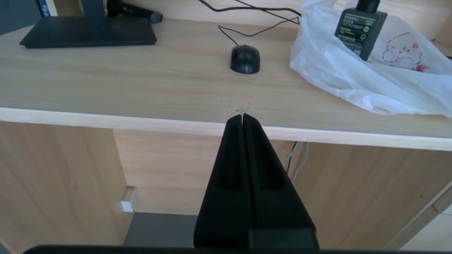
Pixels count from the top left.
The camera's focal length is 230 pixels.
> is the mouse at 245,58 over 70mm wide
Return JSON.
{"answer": false}
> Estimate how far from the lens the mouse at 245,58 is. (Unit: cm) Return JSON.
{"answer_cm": 40.3}
